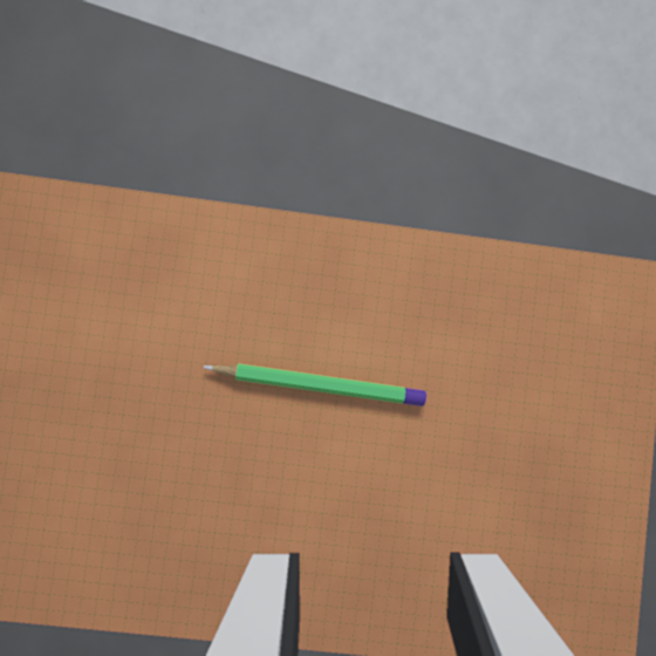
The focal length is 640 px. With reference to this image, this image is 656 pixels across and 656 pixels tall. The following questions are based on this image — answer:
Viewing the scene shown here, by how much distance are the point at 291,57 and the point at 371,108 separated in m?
0.994

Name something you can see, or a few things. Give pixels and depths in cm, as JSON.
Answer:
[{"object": "pencil", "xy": [322, 383], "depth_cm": 40.5}]

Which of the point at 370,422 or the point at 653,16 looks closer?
the point at 370,422

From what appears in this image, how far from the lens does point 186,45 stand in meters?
0.422

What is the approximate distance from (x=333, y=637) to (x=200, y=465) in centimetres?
13.7

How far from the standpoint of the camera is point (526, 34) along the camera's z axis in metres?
1.365

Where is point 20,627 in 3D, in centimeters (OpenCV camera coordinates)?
(-18.9, 18.4, 39.4)

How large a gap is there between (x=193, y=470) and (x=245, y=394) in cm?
5.8

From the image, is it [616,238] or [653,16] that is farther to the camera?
[653,16]

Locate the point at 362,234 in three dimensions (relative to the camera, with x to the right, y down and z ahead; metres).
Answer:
(0.023, -0.061, 0.423)

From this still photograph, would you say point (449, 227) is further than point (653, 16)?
No

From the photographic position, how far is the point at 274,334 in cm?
41.5

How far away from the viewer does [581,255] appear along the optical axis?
0.432m

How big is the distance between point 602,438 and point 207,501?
0.261m

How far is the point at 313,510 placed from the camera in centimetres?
41.0

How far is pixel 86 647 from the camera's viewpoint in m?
0.396

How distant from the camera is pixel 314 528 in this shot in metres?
0.409

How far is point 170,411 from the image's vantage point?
0.407 meters
